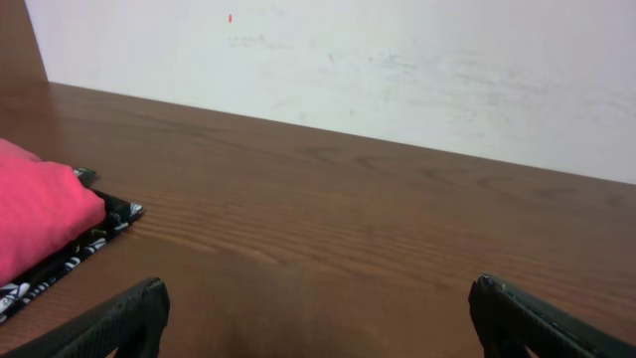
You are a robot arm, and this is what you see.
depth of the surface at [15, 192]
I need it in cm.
Depth: 23.6 centimeters.
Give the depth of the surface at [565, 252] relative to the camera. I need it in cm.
It's about 40.7 centimeters away.
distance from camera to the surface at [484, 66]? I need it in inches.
I'd estimate 21.0 inches.
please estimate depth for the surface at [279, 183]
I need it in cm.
Estimated at 43.9 centimeters.
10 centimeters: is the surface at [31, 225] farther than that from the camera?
Yes.
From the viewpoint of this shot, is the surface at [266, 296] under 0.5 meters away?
Yes.
